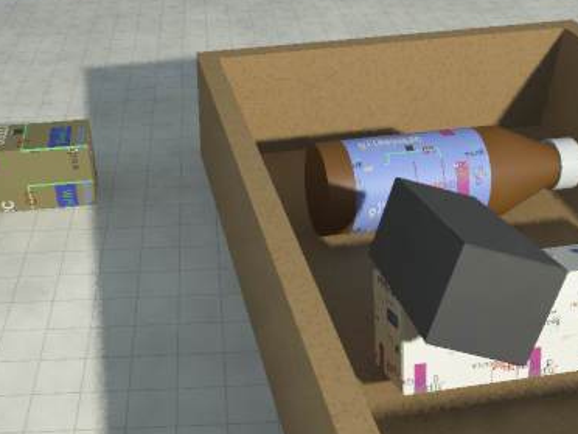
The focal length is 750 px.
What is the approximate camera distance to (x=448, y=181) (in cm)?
42.6

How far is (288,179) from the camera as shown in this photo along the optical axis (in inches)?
19.65

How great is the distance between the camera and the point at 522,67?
1.771ft

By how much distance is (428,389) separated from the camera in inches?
12.99

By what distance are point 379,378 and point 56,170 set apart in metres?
0.235

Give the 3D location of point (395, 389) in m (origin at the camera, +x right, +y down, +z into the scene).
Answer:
(0.048, 0.079, 0.347)

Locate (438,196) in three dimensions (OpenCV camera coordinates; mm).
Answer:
(63, -8, 327)

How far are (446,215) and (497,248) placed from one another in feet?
0.105

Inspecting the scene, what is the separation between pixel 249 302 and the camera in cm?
38.2

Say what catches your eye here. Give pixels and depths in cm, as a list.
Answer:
- bottle [434, 159]: 42.5 cm

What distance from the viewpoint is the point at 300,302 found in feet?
0.934

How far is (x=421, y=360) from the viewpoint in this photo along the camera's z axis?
32.6 centimetres

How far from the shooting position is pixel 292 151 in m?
0.531
